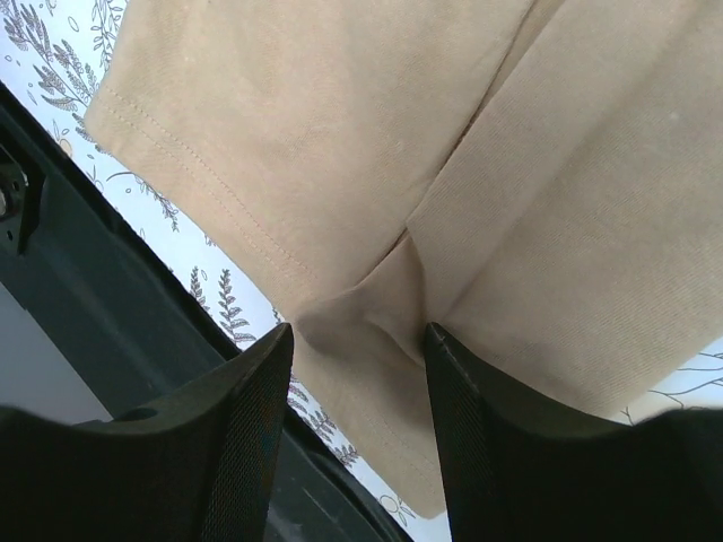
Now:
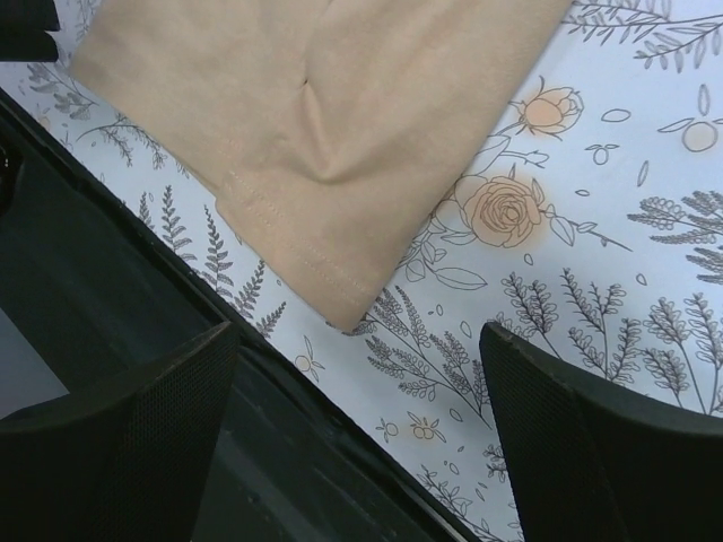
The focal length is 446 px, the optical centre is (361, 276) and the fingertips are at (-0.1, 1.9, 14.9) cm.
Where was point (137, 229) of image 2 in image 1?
[188, 302]
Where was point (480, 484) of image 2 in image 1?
out of view
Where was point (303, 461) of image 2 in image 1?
out of view
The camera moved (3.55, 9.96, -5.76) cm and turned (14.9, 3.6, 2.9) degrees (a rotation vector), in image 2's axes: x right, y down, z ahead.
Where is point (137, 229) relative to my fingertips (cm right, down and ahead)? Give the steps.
Match in image 1: (188, 302)
Lens distortion: small
With the camera's turn undone = (188, 302) rotated by (-14.9, -3.6, -2.9) degrees = (149, 436)
Parallax in y = 436 - 229 = 207 px
Pixels from centre = 436 - 276 = 160 px
Depth = (focal length × move down - pixels from centre × move ahead) / parallax = (446 × 9.96 - 160 × (-5.76)) / 207 = (4442.16 - (-921.6)) / 207 = 5363.76 / 207 = 25.9 cm
Right of the camera ≈ -13.2 cm
Down from the camera ≈ -2.7 cm
Offset = (right, down, depth) - fingertips = (-13.2, -2.7, 25.9) - (-0.1, 1.9, 14.9) = (-13.1, -4.6, 11.0) cm
Between the fingers? no
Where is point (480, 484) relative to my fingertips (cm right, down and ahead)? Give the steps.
Match in image 1: out of view, so can't triangulate
Depth by eye ≈ 18.2 cm
Right of the camera = (x - centre x) × depth / focal length = (480 - 361) × 18.2 / 446 = 4.9 cm
Down from the camera = (y - centre y) × depth / focal length = (484 - 276) × 18.2 / 446 = 8.5 cm
Offset = (right, down, depth) - fingertips = (4.9, 8.5, 18.2) - (-0.1, 1.9, 14.9) = (5.0, 6.6, 3.3) cm
Between the fingers? no
